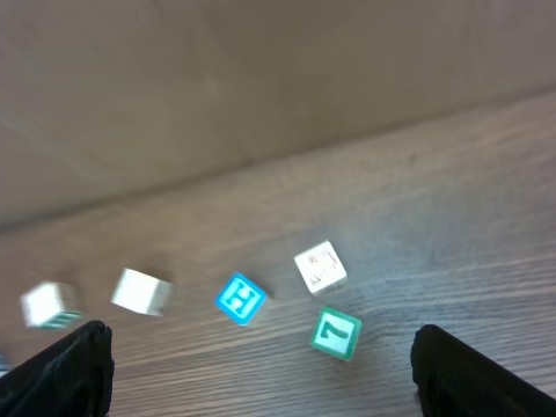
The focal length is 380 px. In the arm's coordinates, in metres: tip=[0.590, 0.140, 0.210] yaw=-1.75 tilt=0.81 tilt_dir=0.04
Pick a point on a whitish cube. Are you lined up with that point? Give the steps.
Whitish cube: at (319, 264)
Going straight down, the gripper lands at: (329, 347)
Gap right in the picture ≈ -0.005 m
Gap up in the picture ≈ 0.058 m
Picture right, in the arm's axes = (cos(yaw), sin(yaw)) = (cos(-1.75), sin(-1.75)) = (-0.178, -0.984)
Picture up, in the arm's axes = (-sin(yaw), cos(yaw)) = (0.984, -0.178)
Move = gap right * picture right + gap up * picture up = -0.005 * (-0.178, -0.984) + 0.058 * (0.984, -0.178) = (0.058, -0.005) m
Goal = tip + move = (0.590, 0.140) + (0.058, -0.005) = (0.648, 0.135) m
Distance to move = sqrt(0.058^2 + (-0.005)^2) = 0.058 m
Lined up (within 0.02 m)? 0.058 >= 0.02, so no
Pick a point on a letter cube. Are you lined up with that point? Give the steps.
Letter cube: at (49, 301)
Going straight down, the gripper lands at: (329, 347)
Gap right in the picture ≈ -0.244 m
Gap up in the picture ≈ 0.035 m
Picture right, in the arm's axes = (cos(yaw), sin(yaw)) = (cos(-1.75), sin(-1.75)) = (-0.178, -0.984)
Picture up, in the arm's axes = (-sin(yaw), cos(yaw)) = (0.984, -0.178)
Move = gap right * picture right + gap up * picture up = -0.244 * (-0.178, -0.984) + 0.035 * (0.984, -0.178) = (0.078, 0.234) m
Goal = tip + move = (0.590, 0.140) + (0.078, 0.234) = (0.668, 0.374) m
Distance to move = sqrt(0.078^2 + 0.234^2) = 0.247 m
Lined up (within 0.02 m)? 0.247 >= 0.02, so no
